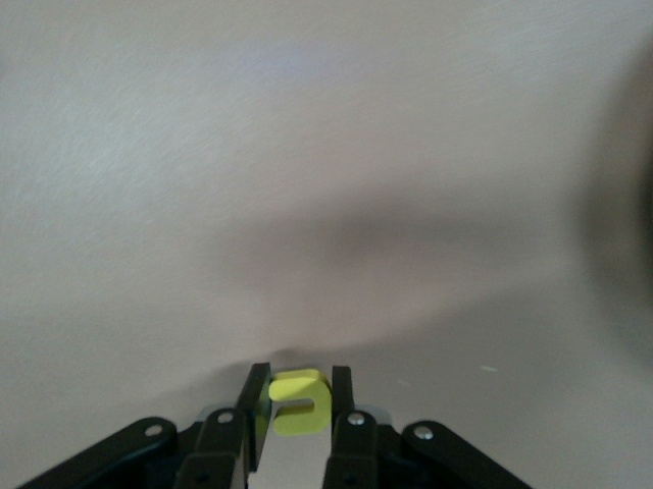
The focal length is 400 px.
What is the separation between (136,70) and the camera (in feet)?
0.498

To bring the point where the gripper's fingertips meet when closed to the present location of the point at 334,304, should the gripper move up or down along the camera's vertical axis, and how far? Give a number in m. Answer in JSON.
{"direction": "up", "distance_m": 0.035}

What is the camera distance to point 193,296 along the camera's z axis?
16.7 centimetres

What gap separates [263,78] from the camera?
155mm

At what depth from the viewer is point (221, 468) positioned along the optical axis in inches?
3.55

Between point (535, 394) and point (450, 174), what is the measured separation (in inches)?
4.35

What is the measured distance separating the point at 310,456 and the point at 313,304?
0.242ft

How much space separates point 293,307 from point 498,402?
0.106 meters

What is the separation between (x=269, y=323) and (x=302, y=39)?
0.382ft

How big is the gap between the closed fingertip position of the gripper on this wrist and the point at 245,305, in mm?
43

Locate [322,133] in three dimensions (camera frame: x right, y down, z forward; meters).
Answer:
(-0.002, -0.045, 0.159)

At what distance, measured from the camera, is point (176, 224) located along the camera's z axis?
0.531ft

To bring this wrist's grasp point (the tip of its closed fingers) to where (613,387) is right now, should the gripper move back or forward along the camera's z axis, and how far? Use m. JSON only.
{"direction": "forward", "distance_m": 0.019}

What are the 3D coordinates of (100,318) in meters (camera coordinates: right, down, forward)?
(-0.097, 0.031, 0.166)

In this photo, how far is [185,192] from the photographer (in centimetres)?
16.0

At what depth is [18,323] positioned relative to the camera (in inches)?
6.50

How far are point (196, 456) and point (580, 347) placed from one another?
169 millimetres

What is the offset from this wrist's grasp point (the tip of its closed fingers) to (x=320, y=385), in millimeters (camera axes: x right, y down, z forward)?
(8, -7, -15)

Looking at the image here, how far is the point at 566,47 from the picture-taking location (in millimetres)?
158

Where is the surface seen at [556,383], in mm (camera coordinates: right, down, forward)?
(106, 64, 182)

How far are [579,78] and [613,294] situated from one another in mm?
95

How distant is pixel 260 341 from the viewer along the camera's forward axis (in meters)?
0.171
